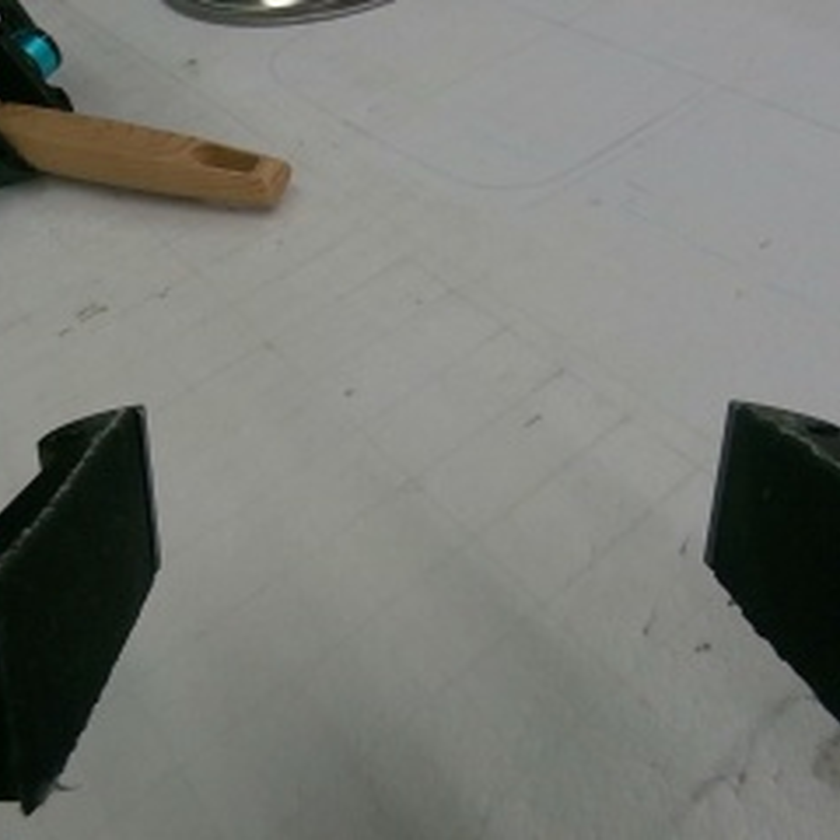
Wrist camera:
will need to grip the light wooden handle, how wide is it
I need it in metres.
0.020 metres.
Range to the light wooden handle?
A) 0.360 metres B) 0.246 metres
B)
